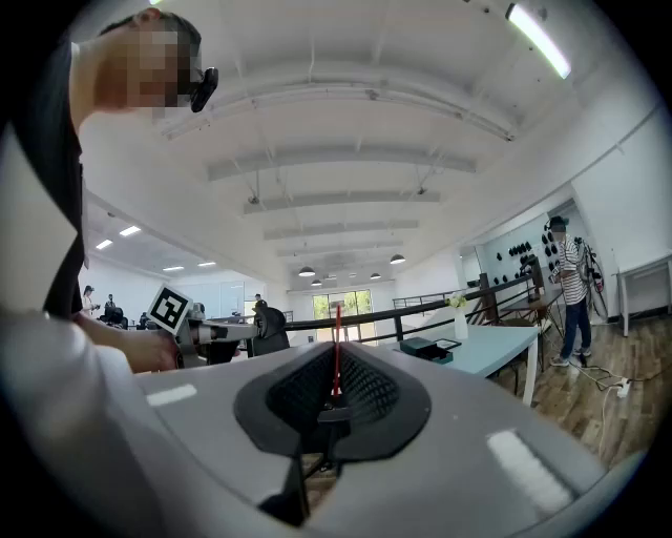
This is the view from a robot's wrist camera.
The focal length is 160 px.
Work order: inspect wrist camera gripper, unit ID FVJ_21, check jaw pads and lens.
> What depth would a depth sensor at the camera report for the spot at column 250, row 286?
572 cm.
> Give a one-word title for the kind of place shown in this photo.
Workshop
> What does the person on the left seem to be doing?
Handling a hand-held gripper device
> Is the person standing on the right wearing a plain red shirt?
No, it's a striped shirt.
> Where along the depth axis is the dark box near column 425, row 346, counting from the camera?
81 cm.
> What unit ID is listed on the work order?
FVJ_21
